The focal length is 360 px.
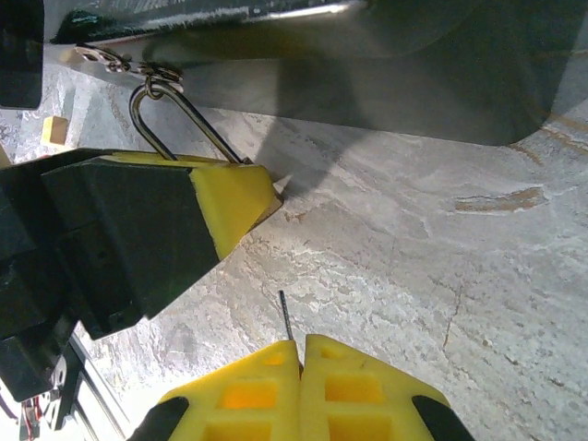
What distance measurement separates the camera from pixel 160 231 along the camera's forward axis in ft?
0.410

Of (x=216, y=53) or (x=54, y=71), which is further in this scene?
(x=54, y=71)

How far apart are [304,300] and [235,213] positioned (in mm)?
48

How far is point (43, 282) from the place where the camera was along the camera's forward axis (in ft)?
0.353

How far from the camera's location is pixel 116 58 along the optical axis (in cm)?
11.2

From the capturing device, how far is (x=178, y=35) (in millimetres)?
78

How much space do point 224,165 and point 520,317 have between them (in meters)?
0.111

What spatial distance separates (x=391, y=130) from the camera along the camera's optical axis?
0.427 feet

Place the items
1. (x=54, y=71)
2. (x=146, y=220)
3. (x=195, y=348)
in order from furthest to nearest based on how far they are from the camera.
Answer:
1. (x=54, y=71)
2. (x=195, y=348)
3. (x=146, y=220)

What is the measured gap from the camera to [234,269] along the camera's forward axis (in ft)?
0.604

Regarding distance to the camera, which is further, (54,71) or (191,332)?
(54,71)

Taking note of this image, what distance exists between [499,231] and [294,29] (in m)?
0.085

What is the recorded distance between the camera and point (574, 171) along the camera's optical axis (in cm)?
9.6

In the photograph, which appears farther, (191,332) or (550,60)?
(191,332)

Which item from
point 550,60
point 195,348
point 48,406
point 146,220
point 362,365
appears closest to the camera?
point 362,365

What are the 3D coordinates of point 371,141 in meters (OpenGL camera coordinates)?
(0.030, 0.030, -0.138)

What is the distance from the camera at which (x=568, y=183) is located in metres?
0.097

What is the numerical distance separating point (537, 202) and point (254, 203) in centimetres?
9.6

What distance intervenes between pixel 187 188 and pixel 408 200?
0.077m

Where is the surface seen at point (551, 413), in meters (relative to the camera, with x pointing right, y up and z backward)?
(0.069, -0.052, -0.095)

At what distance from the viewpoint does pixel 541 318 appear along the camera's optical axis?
0.321ft

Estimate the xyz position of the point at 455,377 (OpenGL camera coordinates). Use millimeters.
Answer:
(50, -49, -111)

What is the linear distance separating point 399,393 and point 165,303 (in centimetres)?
9.5
